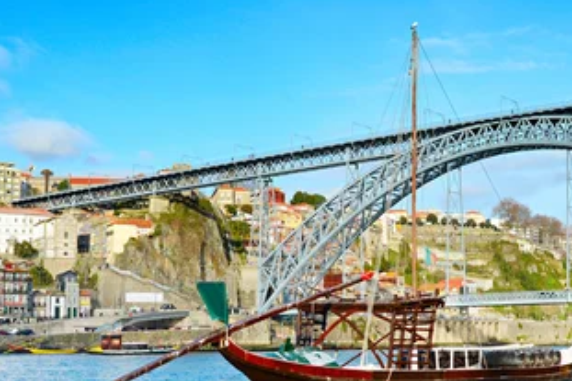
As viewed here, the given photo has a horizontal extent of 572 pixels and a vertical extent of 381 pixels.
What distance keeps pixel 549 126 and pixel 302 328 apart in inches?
1446

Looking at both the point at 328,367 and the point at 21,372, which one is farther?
the point at 21,372

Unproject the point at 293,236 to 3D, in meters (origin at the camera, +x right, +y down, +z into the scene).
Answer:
(0.52, 3.18, 67.54)

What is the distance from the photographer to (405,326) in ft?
75.8

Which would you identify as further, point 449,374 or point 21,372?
point 21,372

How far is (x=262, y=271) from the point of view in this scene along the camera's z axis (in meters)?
68.6

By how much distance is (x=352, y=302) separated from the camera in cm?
2281

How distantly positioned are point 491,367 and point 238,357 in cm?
879

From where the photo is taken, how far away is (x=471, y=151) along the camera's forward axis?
60333mm

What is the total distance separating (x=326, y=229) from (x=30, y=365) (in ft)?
71.0

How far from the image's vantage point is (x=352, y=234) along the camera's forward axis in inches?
2592

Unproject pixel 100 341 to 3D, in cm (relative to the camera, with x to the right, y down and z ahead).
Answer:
(-1453, 1181, 7653)

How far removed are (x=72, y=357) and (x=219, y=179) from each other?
2064 centimetres

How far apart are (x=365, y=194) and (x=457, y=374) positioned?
40.2 metres

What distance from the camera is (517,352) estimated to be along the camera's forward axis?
28.3m

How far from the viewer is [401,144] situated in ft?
216

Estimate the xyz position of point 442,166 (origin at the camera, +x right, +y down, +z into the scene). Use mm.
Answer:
(10040, -1528, 62710)

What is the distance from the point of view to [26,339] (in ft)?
244

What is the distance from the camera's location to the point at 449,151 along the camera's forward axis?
61.2 meters

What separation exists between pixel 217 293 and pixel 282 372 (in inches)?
148
